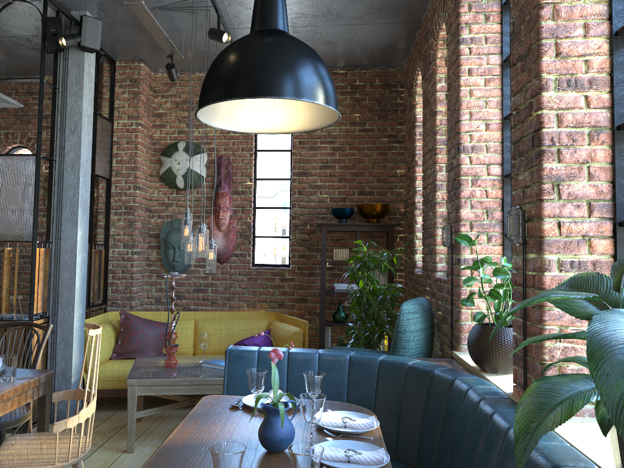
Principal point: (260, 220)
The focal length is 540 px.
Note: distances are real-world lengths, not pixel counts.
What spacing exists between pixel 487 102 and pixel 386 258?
150 cm

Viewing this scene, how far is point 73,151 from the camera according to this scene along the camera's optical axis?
4.33 metres

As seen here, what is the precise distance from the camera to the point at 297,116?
2180 mm

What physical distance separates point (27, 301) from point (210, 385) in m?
3.13

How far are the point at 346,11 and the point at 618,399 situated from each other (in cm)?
385

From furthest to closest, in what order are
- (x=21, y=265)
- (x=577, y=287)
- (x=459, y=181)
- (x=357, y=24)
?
(x=21, y=265)
(x=357, y=24)
(x=459, y=181)
(x=577, y=287)

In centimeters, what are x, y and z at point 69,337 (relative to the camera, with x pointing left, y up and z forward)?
(151, -93, 424)

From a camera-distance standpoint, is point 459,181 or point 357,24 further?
point 357,24

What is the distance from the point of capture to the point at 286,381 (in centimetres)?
296

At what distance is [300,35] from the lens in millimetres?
4824

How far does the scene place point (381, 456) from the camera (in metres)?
1.80

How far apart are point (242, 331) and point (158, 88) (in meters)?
2.78

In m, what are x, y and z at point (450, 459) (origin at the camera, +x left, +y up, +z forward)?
(-0.80, -1.01, 2.26)

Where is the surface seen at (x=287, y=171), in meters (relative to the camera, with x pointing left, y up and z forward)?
(-0.28, 0.52, 5.77)

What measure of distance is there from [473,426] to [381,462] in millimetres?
493

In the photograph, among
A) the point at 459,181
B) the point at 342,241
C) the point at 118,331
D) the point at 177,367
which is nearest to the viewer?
the point at 459,181

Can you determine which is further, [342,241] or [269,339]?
[342,241]

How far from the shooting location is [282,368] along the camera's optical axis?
2.98 meters

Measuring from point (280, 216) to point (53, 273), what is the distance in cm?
241

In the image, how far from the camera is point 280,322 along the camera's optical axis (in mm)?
5257

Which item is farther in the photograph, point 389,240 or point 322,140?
point 322,140

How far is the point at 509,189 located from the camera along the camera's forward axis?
311cm

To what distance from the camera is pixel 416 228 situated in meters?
4.78
